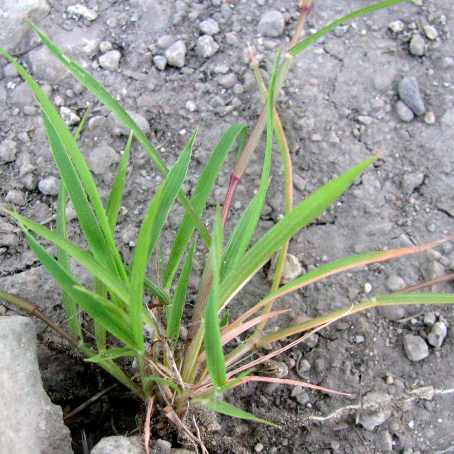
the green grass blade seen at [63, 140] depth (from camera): 211 millimetres
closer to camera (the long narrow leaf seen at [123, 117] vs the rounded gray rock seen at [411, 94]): The long narrow leaf
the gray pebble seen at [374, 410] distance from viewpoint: 261 millimetres
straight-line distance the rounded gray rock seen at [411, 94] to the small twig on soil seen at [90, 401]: 196 millimetres
